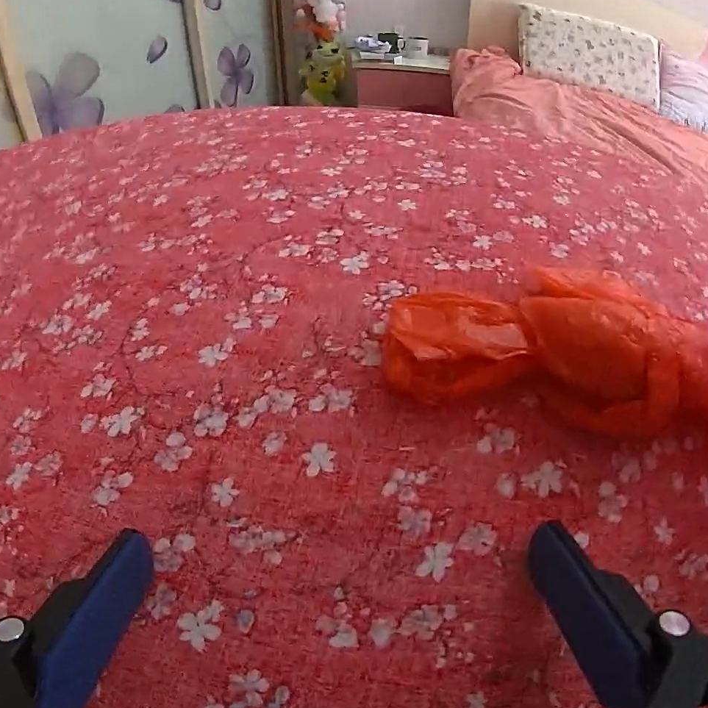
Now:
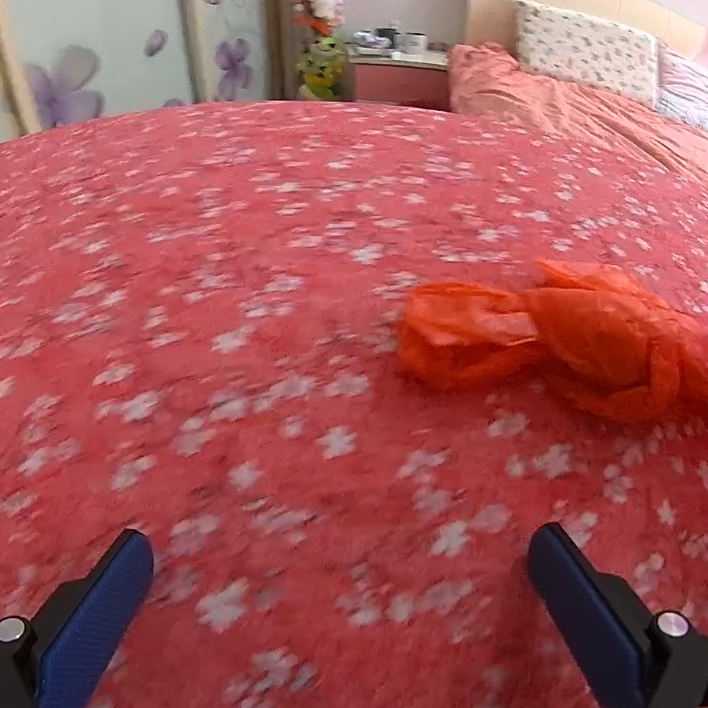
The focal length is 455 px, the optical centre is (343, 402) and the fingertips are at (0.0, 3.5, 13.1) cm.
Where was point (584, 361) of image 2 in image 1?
[577, 374]
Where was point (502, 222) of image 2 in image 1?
[497, 228]
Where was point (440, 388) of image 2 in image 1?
[427, 403]
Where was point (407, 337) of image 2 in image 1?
[394, 350]
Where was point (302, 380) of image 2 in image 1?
[286, 394]
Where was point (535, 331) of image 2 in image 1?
[526, 343]
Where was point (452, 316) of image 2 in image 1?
[439, 328]
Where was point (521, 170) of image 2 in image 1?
[518, 174]
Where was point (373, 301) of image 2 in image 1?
[360, 312]
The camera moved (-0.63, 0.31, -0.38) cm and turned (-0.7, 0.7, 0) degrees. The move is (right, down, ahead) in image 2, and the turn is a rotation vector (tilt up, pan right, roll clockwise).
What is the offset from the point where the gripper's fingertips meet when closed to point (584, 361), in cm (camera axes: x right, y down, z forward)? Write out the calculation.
In image 1: (577, 374)
Lens distortion: too large to triangulate
Estimated depth ≈ 13.2 cm
Right of the camera ≈ 7.8 cm
Down from the camera ≈ -1.3 cm
From the fingertips = (right, down, depth) - fingertips = (7.8, -1.3, 13.2) - (0.0, 3.5, 13.1) = (7.8, -4.8, 0.1) cm
Between the fingers? no
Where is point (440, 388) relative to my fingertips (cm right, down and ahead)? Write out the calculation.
In image 1: (427, 403)
Lens distortion: small
Without the rotation = (427, 403) rotated by (0.7, -0.7, 0) degrees = (421, 397)
Shift in x = 421 - 440 = -19 px
Pixels from centre = 421 - 343 = 78 px
Depth = (focal length × move right - pixels from centre × move ahead) / shift = (455 × (-0.63) - 78 × (-0.38)) / (-19) = (-286.65 - (-29.64)) / (-19) = -257.01 / (-19) = 13.5 cm
Right of the camera = (x - centre x) × depth / focal length = (440 - 343) × 13.5 / 455 = 2.9 cm
Down from the camera = (y - centre y) × depth / focal length = (388 - 402) × 13.5 / 455 = -0.4 cm
From the fingertips = (right, down, depth) - fingertips = (2.9, -0.4, 13.5) - (0.0, 3.5, 13.1) = (2.9, -3.9, 0.4) cm
Between the fingers? no
